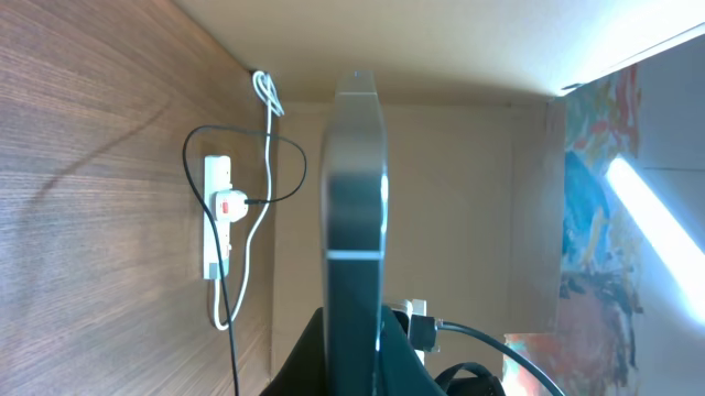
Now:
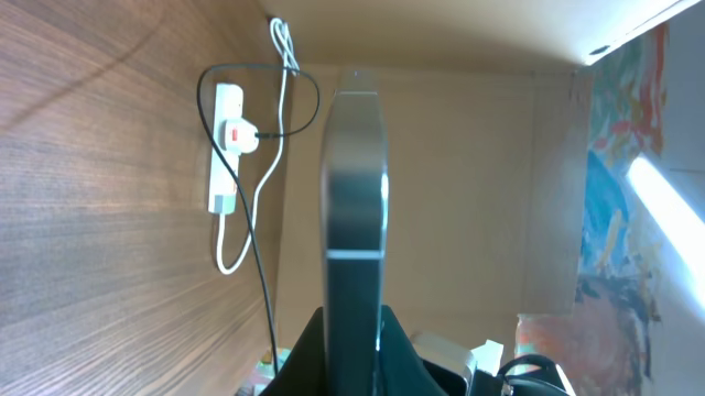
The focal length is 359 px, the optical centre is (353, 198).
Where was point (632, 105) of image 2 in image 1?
[609, 105]
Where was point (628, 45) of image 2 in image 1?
hidden
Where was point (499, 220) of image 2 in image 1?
[483, 247]
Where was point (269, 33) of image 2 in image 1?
[251, 85]
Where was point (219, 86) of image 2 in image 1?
[207, 158]
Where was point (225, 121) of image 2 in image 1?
[215, 193]
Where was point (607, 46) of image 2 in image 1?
[578, 84]
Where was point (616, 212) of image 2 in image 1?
[598, 210]
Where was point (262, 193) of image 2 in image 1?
[253, 238]
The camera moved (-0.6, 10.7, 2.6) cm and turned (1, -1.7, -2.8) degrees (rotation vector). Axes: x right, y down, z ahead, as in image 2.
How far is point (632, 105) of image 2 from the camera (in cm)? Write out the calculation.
Match in image 1: (609, 105)
Lens distortion: small
Without the rotation = (609, 105) rotated by (-1, 1.7, 2.8) degrees = (629, 123)
Disparity in y = 123 - 105 = 18 px
Pixels from centre = 123 - 198 = -75 px
Depth = (focal length * move down - pixels from centre * move ahead) / disparity = (359 * 10.7 - (-75) * 2.6) / 18 = (3841.3 - (-195)) / 18 = 4036.3 / 18 = 224.2 cm
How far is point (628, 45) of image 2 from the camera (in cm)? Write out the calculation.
Match in image 1: hidden, so can't triangulate
Depth by eye: about 227.0 cm
